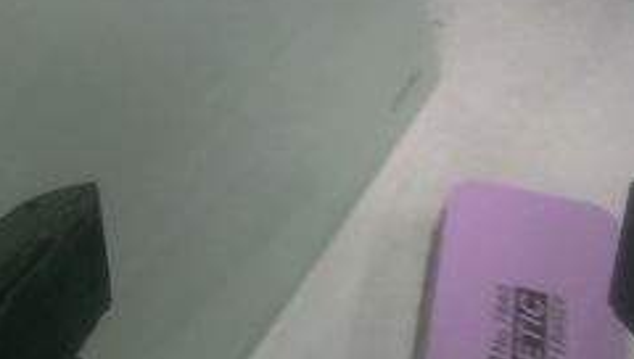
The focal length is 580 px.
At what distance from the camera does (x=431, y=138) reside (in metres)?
0.216

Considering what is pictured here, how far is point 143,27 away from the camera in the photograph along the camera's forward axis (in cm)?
11.3

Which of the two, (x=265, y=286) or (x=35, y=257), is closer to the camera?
(x=35, y=257)

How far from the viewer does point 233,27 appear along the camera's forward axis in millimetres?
133

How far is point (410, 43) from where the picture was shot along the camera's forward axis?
0.671 feet

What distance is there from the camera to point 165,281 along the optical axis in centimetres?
13.5

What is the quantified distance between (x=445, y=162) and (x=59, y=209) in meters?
0.154

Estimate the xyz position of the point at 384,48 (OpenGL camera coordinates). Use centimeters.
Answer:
(2.2, 4.3, -19.1)

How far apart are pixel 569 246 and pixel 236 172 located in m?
0.095

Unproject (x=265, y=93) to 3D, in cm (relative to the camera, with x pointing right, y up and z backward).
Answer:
(-1.3, 2.2, -14.8)

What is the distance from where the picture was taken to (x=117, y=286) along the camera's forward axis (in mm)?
124

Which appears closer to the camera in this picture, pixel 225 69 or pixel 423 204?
pixel 225 69

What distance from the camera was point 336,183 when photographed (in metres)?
0.186

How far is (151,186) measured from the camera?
0.408ft

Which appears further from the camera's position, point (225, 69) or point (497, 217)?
point (497, 217)

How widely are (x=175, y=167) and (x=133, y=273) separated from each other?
25mm

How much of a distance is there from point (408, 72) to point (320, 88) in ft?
0.174

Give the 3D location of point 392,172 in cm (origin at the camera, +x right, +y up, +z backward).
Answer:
(2.7, 0.2, -20.7)

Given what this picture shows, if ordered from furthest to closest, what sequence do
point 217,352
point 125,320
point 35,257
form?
point 217,352 > point 125,320 > point 35,257

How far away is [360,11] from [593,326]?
109mm

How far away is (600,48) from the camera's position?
0.244 metres

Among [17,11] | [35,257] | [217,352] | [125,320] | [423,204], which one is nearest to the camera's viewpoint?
[35,257]

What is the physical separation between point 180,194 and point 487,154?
12.5cm
